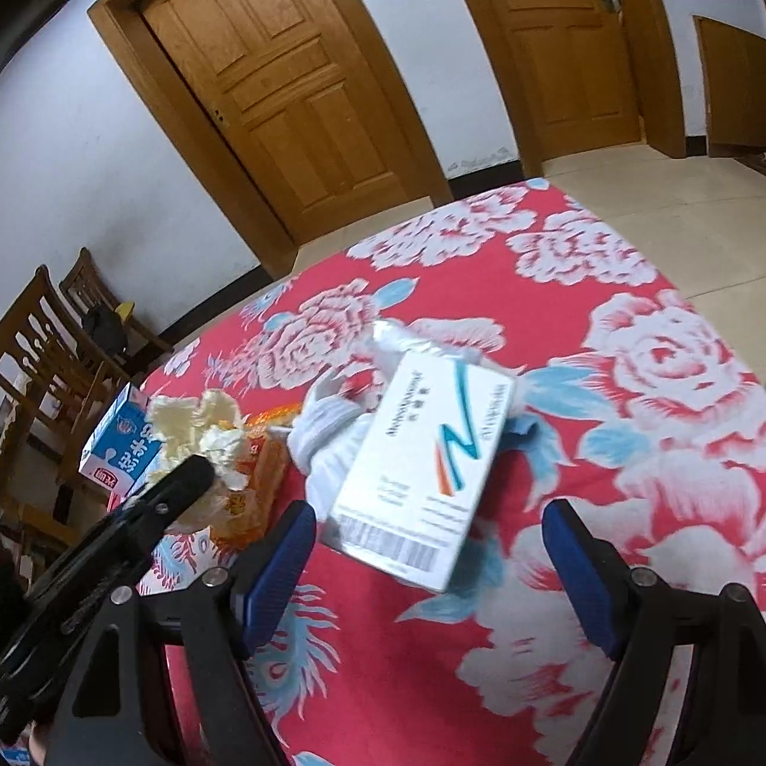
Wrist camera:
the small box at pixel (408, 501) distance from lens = 5 inches
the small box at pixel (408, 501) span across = 2 inches
